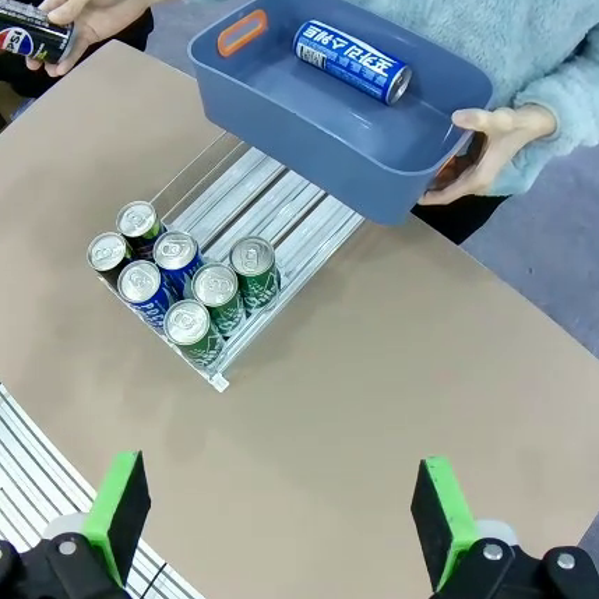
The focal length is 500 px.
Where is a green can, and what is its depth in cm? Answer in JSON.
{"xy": [191, 331], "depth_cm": 53.7}
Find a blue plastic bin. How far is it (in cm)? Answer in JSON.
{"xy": [387, 147], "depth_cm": 50.7}
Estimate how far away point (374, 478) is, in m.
0.610
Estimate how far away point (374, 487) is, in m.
0.606
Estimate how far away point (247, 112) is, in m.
0.461
